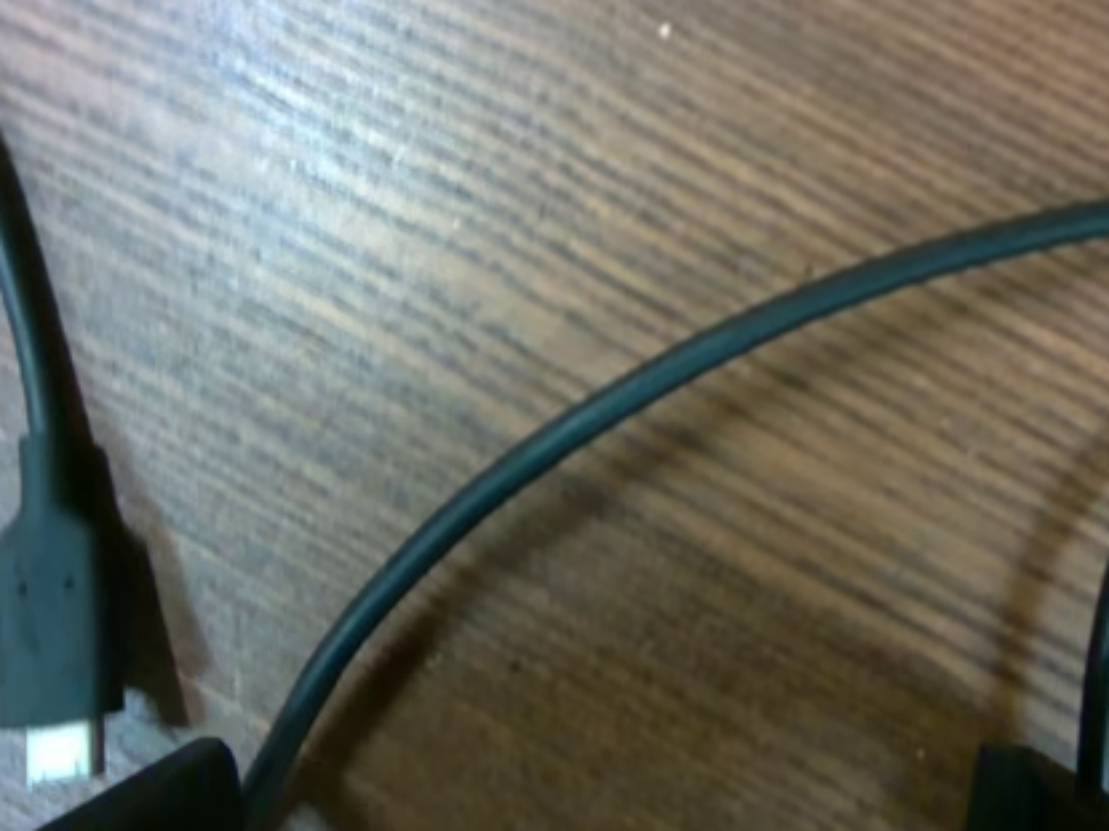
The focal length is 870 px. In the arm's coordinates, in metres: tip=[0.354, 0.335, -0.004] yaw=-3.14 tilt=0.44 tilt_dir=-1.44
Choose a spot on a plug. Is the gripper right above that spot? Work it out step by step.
Plug: pixel (65, 541)
Where the gripper would land: (618, 767)
Offset right in the picture ~ -0.064 m
Offset up in the picture ~ 0.025 m
Picture right, in the arm's axes = (cos(yaw), sin(yaw)) = (cos(-3.14), sin(-3.14)) = (-1.000, -0.002)
Picture up, in the arm's axes = (-sin(yaw), cos(yaw)) = (0.002, -1.000)
Move = offset right * picture right + offset up * picture up = -0.064 * (-1.000, -0.002) + 0.025 * (0.002, -1.000) = (0.064, -0.025) m
New position = tip + move = (0.354, 0.335) + (0.064, -0.025) = (0.418, 0.310) m
Length of the move = sqrt(0.064**2 + (-0.025)**2) = 0.069 m
Lined up (within 0.02 m)? 0.069 >= 0.02, so no
